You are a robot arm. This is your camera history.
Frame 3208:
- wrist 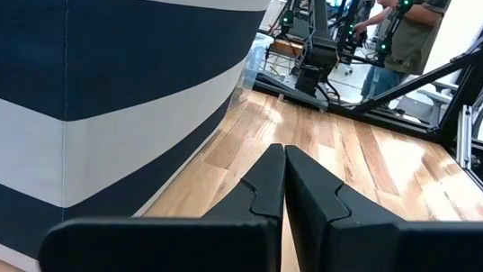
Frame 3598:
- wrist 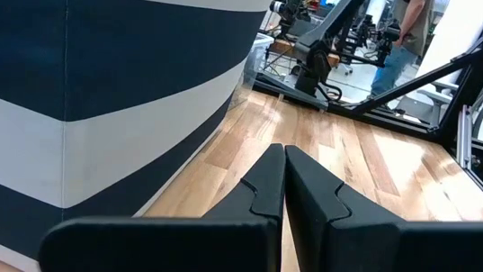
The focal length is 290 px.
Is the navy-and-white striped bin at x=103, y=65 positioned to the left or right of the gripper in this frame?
left
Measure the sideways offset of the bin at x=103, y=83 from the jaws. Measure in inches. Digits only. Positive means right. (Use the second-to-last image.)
-3.8
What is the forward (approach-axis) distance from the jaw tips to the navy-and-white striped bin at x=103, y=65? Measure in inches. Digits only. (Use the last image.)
2.2
